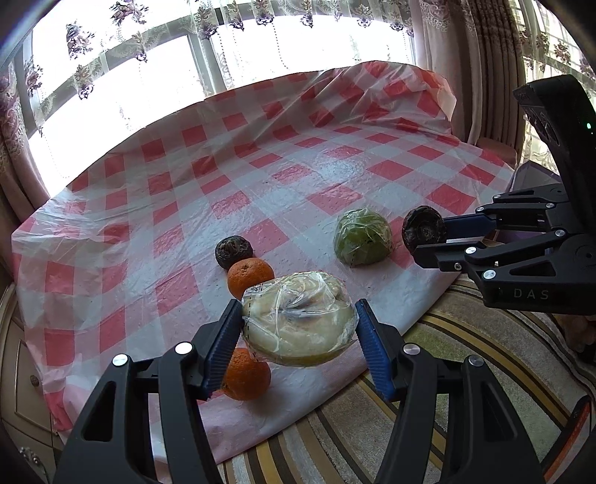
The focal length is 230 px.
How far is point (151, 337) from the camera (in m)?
0.19
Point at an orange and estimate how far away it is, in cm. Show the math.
Location: (253, 271)
Opposite edges: (228, 287), (267, 262)
Size in the image = sqrt((267 - 228)**2 + (287 - 262)**2) = 46 px
Real size ~ 3.9 cm
Distance from the camera = focal length * real size / size in the image = 230 * 3.9 / 46 = 19.5 cm
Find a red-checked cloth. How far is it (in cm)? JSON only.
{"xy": [116, 267], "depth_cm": 28.9}
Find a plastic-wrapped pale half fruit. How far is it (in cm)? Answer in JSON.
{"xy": [301, 318], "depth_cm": 11.2}
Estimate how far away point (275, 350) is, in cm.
9.9
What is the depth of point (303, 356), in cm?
9.7
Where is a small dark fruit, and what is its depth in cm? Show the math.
Location: (232, 249)
Opposite edges: (216, 259), (249, 242)
Size in the image = sqrt((249 - 216)**2 + (259 - 242)**2) = 37 px
Real size ~ 3.9 cm
Distance from the camera = focal length * real size / size in the image = 230 * 3.9 / 37 = 24.2 cm
